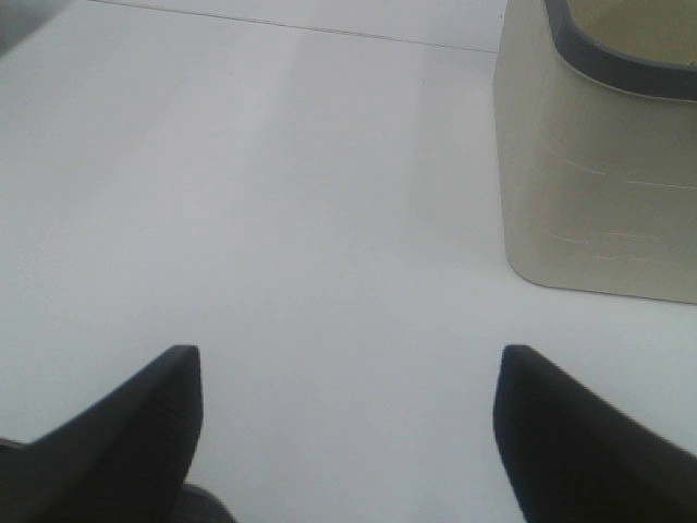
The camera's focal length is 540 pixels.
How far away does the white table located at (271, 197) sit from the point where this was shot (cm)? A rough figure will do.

about 49 cm

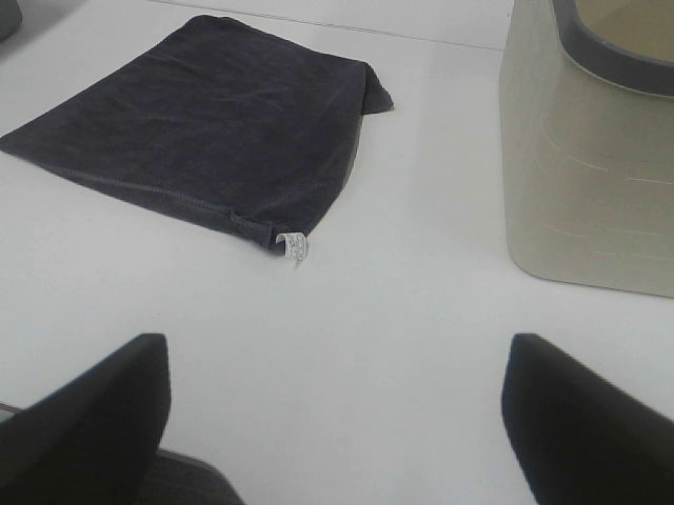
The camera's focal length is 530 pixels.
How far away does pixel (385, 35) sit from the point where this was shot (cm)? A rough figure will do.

about 67 cm

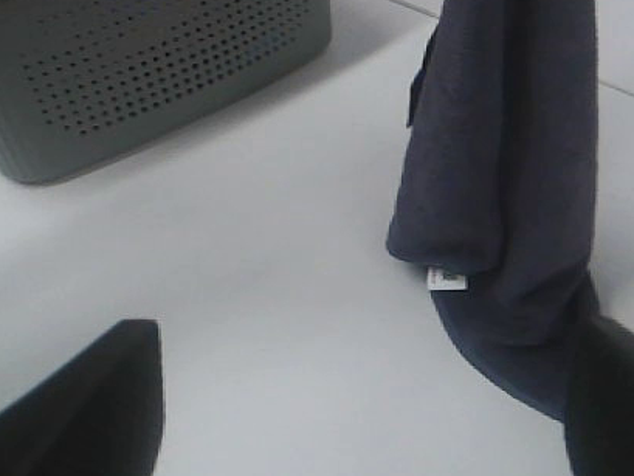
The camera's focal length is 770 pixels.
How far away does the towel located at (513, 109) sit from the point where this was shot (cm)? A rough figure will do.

about 36 cm

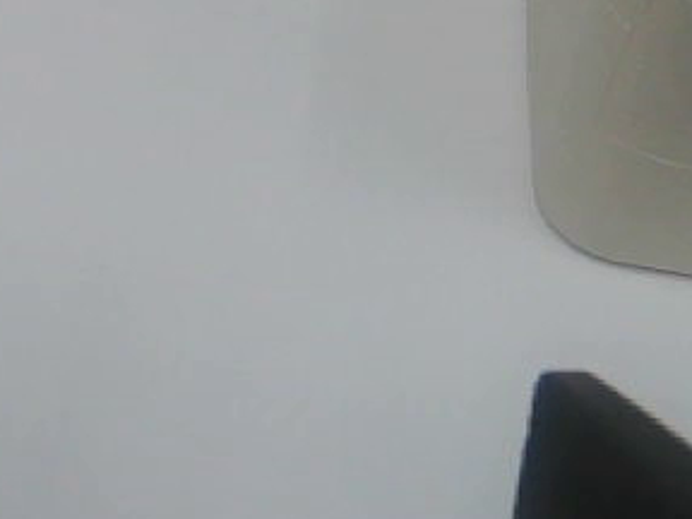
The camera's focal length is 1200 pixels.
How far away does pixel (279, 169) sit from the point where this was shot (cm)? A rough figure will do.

about 46 cm

